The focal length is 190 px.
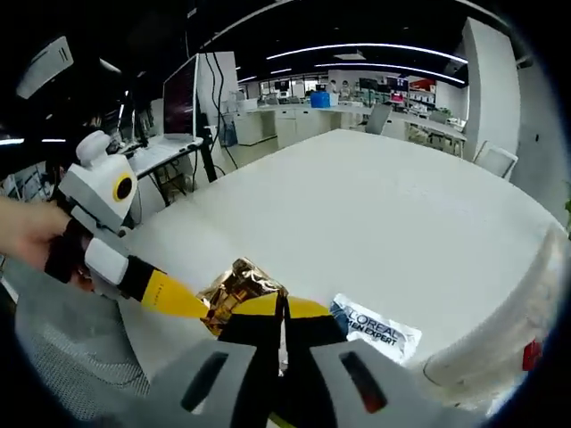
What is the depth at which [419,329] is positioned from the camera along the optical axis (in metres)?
0.138

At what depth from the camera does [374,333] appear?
0.151 metres

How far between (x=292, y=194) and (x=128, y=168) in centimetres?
32.3

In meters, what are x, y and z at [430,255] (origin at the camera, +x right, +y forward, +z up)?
(0.227, 0.219, -0.065)

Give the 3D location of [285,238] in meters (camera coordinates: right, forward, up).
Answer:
(0.004, 0.295, -0.039)

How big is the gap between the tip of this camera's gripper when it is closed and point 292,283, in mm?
102

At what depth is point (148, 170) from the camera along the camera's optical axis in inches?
13.75

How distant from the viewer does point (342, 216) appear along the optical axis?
32.5 centimetres

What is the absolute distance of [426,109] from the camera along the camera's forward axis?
3.000 m

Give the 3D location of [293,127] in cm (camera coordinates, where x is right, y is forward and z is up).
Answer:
(16.3, 263.3, 131.5)

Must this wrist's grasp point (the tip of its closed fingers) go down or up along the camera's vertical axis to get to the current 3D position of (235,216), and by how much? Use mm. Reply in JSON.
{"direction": "up", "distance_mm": 50}

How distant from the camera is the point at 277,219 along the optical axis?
338 mm

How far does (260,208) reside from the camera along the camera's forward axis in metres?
0.374

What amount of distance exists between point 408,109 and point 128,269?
5147 millimetres

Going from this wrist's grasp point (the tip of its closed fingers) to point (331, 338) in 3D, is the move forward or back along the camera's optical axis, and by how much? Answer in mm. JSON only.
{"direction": "back", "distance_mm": 66}

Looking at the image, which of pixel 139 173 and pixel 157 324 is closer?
pixel 157 324

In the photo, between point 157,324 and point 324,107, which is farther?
point 324,107

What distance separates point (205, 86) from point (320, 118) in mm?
2780

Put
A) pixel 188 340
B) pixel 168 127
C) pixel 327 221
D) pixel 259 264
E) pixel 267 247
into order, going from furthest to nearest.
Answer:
1. pixel 168 127
2. pixel 327 221
3. pixel 267 247
4. pixel 259 264
5. pixel 188 340

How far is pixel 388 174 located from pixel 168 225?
56.8 cm

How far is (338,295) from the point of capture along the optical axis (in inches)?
7.85

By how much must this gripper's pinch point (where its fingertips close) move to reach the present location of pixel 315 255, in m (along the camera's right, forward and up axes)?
(0.034, 0.132, -0.004)

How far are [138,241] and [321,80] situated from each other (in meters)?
6.100

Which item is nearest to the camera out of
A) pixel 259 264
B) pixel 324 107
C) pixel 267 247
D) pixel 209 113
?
pixel 259 264

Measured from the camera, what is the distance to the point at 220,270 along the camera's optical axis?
0.825 ft

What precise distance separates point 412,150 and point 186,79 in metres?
0.869

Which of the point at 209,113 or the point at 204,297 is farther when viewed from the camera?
the point at 209,113
